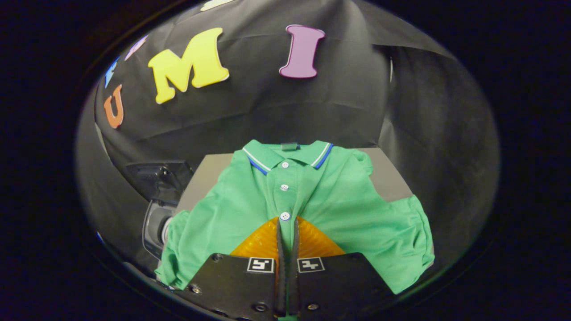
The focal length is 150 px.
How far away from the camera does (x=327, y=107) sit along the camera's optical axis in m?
0.585

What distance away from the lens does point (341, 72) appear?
1.448 ft

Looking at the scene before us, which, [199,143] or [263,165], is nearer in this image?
[263,165]

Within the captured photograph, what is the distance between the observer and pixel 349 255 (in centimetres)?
6.6

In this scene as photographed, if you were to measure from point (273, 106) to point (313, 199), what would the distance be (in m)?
0.533

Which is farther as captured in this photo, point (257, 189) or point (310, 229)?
point (257, 189)

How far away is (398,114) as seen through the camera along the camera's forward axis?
430 mm

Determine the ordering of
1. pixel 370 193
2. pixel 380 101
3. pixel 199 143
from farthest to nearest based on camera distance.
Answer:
pixel 199 143 → pixel 380 101 → pixel 370 193

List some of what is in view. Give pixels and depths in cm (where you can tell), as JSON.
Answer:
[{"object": "small washing machine", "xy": [155, 224]}, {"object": "grey table", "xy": [389, 177], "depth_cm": 18.1}, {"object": "green polo shirt", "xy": [353, 210], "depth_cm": 14.0}]

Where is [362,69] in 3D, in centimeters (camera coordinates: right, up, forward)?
(29.4, 44.4, 40.2)

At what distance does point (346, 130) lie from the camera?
0.636 m

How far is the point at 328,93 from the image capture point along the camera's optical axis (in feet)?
1.751

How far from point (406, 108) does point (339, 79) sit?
0.301 meters

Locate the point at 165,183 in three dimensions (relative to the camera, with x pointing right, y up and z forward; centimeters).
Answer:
(-37.4, -6.1, 31.9)

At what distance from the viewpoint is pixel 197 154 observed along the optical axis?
2.233 feet

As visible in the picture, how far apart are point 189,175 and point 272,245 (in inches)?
12.97

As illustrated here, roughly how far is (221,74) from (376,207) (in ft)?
1.978

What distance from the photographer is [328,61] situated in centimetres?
41.4
